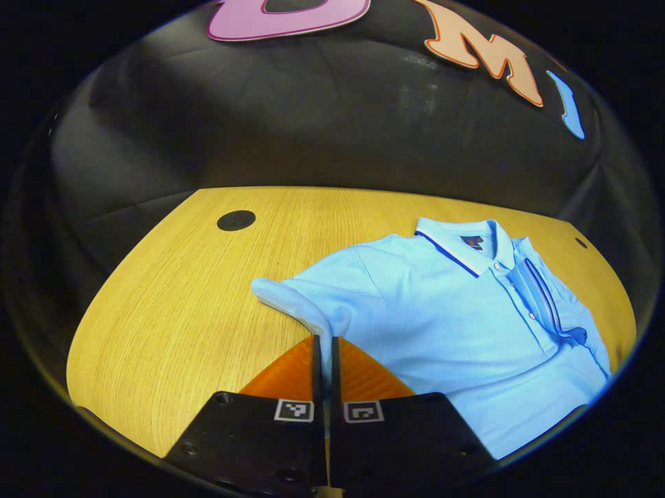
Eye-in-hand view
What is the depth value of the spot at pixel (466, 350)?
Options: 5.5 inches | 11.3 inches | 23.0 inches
5.5 inches
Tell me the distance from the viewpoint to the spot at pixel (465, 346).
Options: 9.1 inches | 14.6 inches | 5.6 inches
5.6 inches
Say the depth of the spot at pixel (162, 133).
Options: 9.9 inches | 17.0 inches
9.9 inches
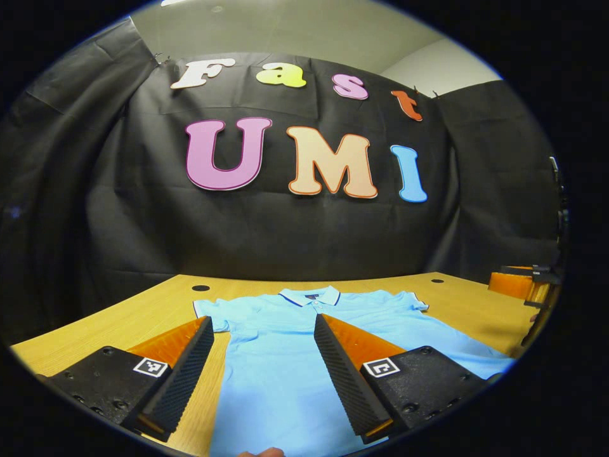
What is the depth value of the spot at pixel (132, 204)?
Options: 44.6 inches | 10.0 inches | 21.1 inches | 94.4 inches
21.1 inches
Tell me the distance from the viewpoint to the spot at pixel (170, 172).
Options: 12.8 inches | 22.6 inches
22.6 inches
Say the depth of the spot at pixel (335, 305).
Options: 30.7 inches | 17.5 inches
17.5 inches
